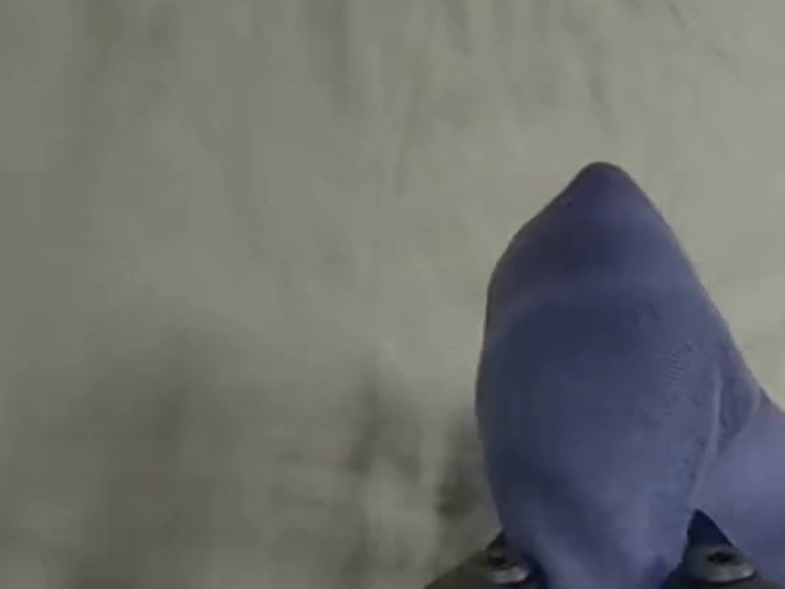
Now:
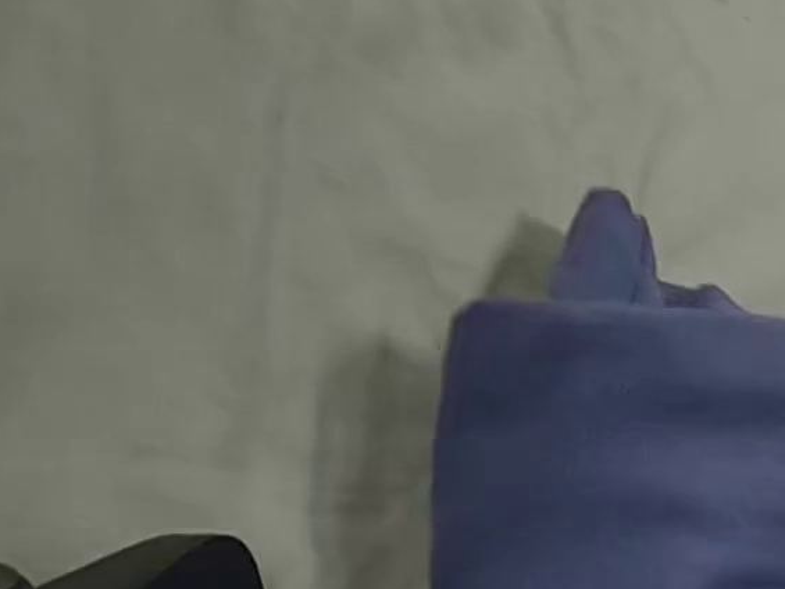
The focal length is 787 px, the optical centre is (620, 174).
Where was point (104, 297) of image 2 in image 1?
[239, 335]
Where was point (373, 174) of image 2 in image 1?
[455, 226]
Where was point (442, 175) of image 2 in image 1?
[510, 228]
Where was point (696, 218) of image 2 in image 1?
[708, 271]
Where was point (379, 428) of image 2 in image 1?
[463, 454]
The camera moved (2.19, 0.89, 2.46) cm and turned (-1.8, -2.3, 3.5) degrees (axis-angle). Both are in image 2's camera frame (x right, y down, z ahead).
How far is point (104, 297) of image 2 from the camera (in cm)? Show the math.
Same point in image 1: (239, 335)
Lens distortion: too large to triangulate
Depth by eye ≈ 11.1 cm
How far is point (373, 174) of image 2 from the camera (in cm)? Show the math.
Same point in image 1: (455, 226)
Lens distortion: small
Corrected for the turn = (455, 226) rotated by (1.8, 2.3, -3.5) degrees = (491, 210)
Disparity in x = 491 - 373 = 118 px
Pixels from centre = 491 - 620 = -129 px
Depth = (focal length · move right - pixels from centre · move ahead) / disparity = (787 · 2.19 - (-129) · 2.46) / 118 = (1723.53 - (-317.34)) / 118 = 2040.87 / 118 = 17.3 cm
